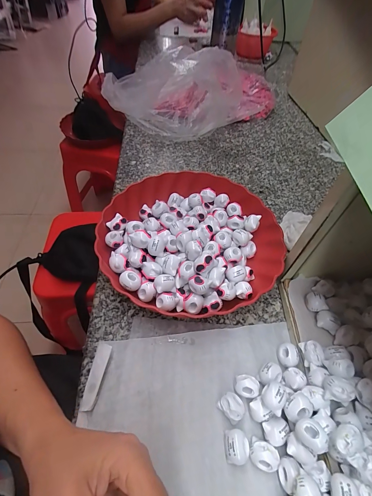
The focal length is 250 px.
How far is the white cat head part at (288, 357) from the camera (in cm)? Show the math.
Edge pixels: (288, 343), (288, 367)
True size ≈ 2.8 cm
Apparent size = 367 - 343 = 24 px
Distance from the camera = focal length * true size / apparent size = 250 * 2.8 / 24 = 29.2 cm
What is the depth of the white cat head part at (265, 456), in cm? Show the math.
Edge pixels: (252, 436), (276, 471)
True size ≈ 3.8 cm
Apparent size = sqrt((276 - 252)^2 + (471 - 436)^2) = 42 px
Distance from the camera = focal length * true size / apparent size = 250 * 3.8 / 42 = 22.6 cm
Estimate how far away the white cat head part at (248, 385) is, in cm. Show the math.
Edge pixels: (234, 386), (260, 386)
True size ≈ 2.7 cm
Apparent size = 260 - 234 = 26 px
Distance from the camera = focal length * true size / apparent size = 250 * 2.7 / 26 = 26.0 cm
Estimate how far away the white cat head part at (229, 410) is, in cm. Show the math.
Edge pixels: (222, 395), (242, 418)
True size ≈ 2.9 cm
Apparent size = sqrt((242 - 222)^2 + (418 - 395)^2) = 30 px
Distance from the camera = focal length * true size / apparent size = 250 * 2.9 / 30 = 24.2 cm
